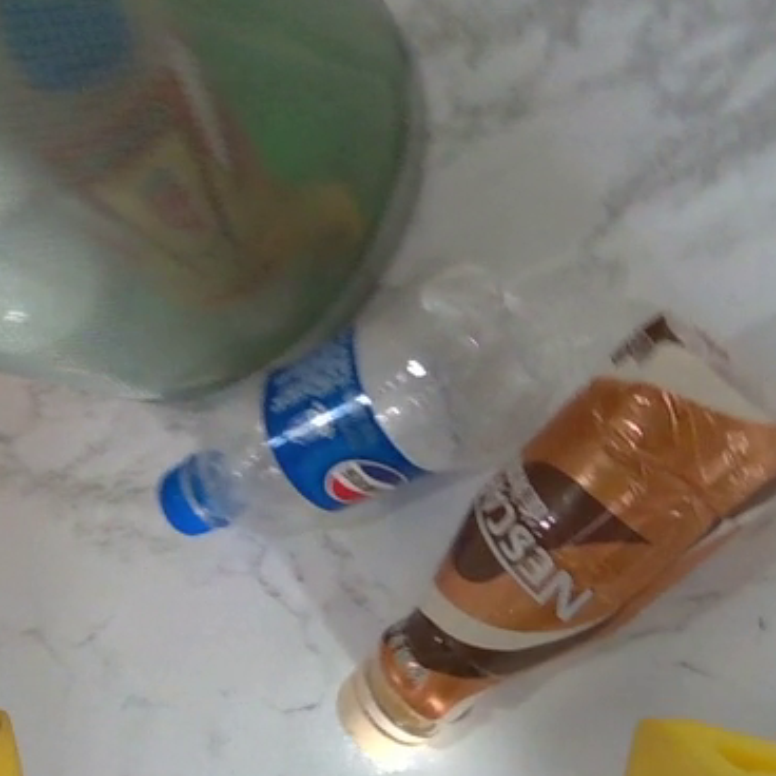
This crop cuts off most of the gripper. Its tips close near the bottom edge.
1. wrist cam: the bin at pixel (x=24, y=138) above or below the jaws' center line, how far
Up: 54 mm.
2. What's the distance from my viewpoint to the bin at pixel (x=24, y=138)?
205 mm.
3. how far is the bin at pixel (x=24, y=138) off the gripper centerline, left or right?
Left: 75 mm.
